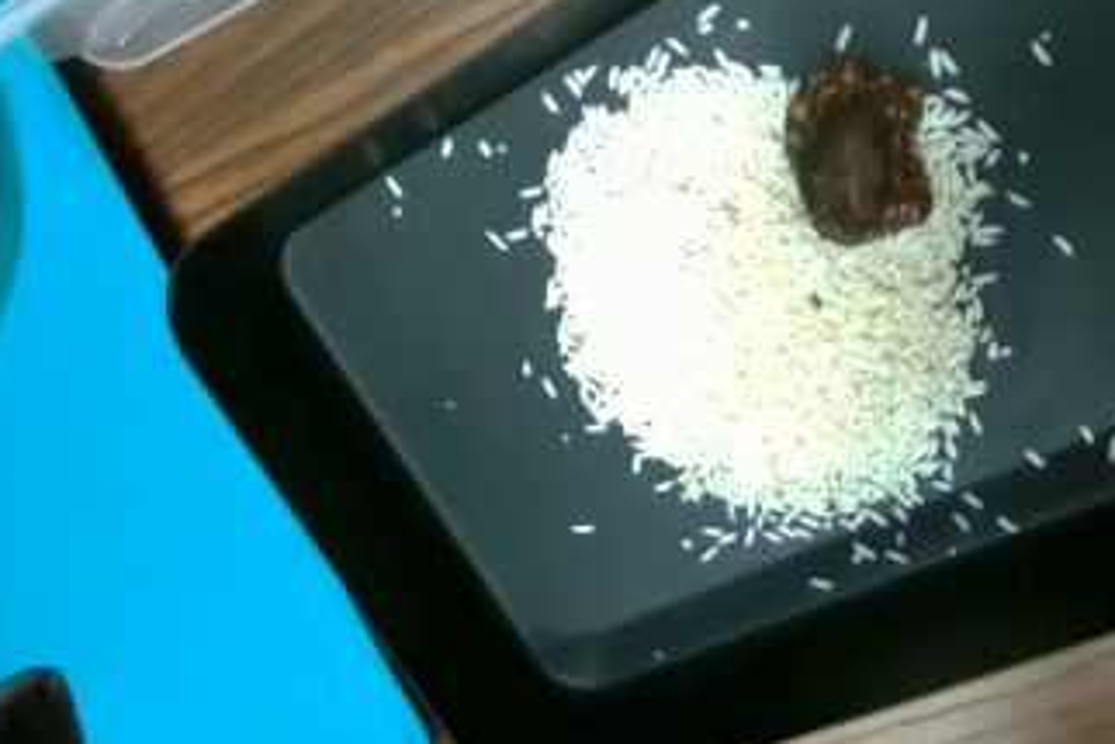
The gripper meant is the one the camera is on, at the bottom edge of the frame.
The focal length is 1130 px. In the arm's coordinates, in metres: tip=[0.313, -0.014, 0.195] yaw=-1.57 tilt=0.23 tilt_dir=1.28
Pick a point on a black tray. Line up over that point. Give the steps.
Black tray: pixel (611, 659)
Going straight down, the gripper lands at: (794, 189)
Error right in the image ~ -0.046 m
Error up in the image ~ -0.151 m
Image right, in the arm's axes = (cos(yaw), sin(yaw)) = (cos(-1.57), sin(-1.57)) = (0.001, -1.000)
Image up, in the arm's axes = (-sin(yaw), cos(yaw)) = (1.000, 0.001)
Move = error right * image right + error up * image up = -0.046 * (0.001, -1.000) + (-0.151) * (1.000, 0.001) = (-0.151, 0.046) m
Goal = tip + move = (0.313, -0.014) + (-0.151, 0.046) = (0.162, 0.032) m
Distance to move = sqrt((-0.151)**2 + 0.046**2) = 0.158 m
Already lined up (within 0.02 m)? 0.158 >= 0.02, so no
